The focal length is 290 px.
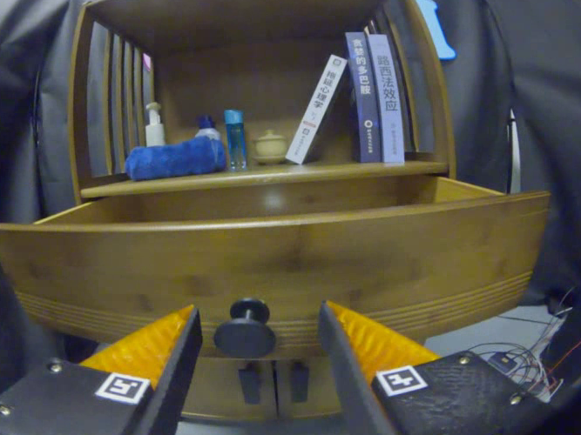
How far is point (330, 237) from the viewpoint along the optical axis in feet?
0.580

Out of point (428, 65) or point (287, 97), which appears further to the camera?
point (287, 97)

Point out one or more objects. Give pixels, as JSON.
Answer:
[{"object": "round knob", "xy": [245, 328]}]

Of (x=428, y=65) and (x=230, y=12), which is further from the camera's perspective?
(x=230, y=12)

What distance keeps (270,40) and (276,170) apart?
50.1cm

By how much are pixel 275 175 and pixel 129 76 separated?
18.74 inches

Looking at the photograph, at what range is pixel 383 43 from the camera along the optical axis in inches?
15.67

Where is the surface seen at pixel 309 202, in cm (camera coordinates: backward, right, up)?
(-45.8, 3.1, 2.8)

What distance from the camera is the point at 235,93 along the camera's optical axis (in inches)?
26.84

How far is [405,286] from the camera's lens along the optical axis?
193 mm

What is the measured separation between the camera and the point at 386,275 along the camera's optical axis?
0.189 metres

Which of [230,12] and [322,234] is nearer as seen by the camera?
[322,234]

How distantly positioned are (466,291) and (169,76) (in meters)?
0.837

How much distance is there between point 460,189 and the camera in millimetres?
307

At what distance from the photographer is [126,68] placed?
491 millimetres

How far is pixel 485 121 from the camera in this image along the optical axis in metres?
0.806

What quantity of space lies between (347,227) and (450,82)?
0.941m

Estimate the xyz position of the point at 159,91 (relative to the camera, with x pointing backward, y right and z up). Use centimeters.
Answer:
(-65.9, -35.6, 40.0)
